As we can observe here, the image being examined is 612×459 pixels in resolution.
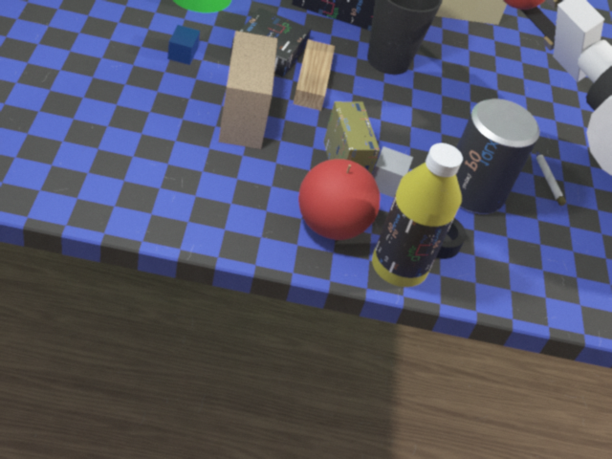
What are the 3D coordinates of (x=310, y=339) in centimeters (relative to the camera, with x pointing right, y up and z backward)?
(0.8, -21.4, -166.7)

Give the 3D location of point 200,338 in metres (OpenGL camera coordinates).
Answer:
(-0.199, -0.204, -1.622)

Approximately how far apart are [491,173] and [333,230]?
188 millimetres

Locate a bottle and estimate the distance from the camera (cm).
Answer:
(419,219), 79.7 cm

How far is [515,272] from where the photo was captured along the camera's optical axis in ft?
2.991

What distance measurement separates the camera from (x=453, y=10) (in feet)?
3.960

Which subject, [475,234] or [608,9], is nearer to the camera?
[475,234]

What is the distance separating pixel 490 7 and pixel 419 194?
0.527 metres

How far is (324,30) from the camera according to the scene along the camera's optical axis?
3.745 feet

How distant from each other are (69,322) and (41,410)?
0.186m

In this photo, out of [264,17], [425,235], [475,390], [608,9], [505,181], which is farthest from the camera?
[475,390]

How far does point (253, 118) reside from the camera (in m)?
0.930

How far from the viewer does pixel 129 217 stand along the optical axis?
862 mm

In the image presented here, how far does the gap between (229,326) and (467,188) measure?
2.682 feet

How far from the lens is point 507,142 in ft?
2.888

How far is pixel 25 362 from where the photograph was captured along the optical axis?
1.519m

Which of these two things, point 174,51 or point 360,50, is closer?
point 174,51

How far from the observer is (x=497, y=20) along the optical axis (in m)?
1.224
